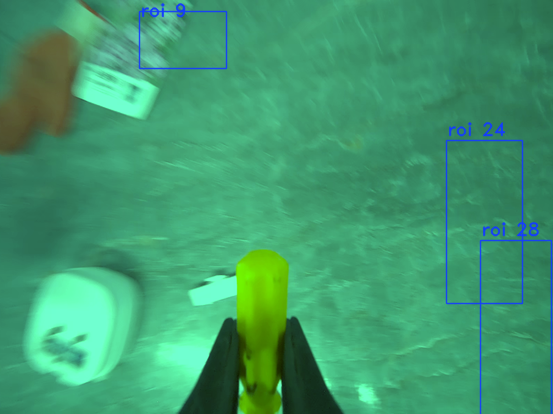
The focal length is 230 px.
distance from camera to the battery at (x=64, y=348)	0.214 m
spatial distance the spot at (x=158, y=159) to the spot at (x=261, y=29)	0.187 m
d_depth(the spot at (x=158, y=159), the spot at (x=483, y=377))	0.061 m
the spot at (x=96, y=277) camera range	0.228 m
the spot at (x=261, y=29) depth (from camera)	0.266 m
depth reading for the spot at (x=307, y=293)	0.228 m
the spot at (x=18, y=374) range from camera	0.261 m
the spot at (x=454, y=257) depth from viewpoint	0.217 m
